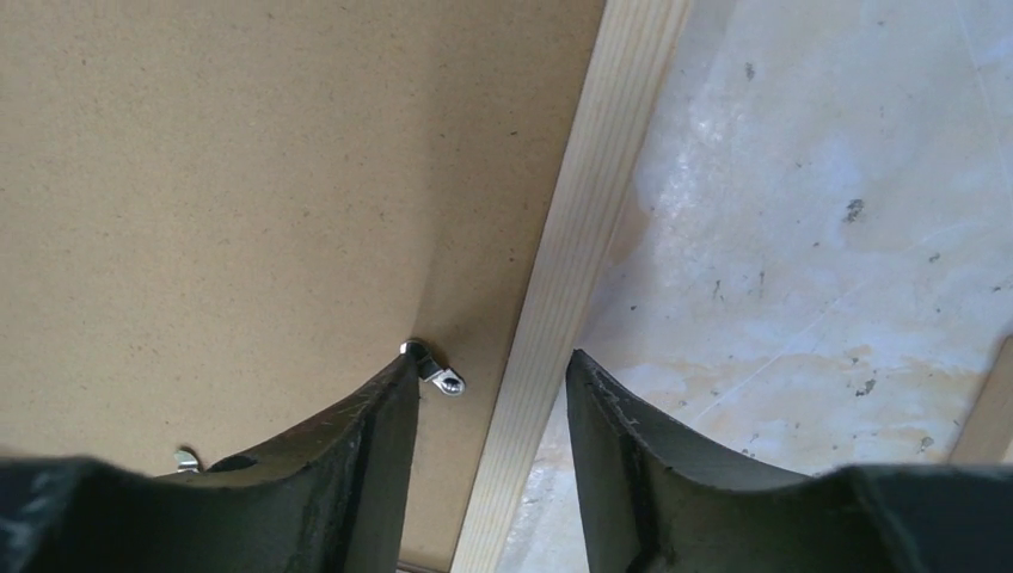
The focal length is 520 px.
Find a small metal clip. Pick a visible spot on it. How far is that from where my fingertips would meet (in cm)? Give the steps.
Where the fingertips would meet: at (493, 361), depth ≈ 14.9 cm
Small metal clip: at (437, 375), depth ≈ 15.5 cm
Ahead = object depth − fingertip depth = 15.5 − 14.9 = 0.6 cm
Right of the fingertips ≈ -1.7 cm
Down from the fingertips ≈ 0.5 cm
Straight-line distance = √(ahead² + right² + down²) = √(0.6² + (-1.7)² + 0.5²) = 1.9 cm
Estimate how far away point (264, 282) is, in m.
0.148
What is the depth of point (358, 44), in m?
0.116
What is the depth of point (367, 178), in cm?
13.1
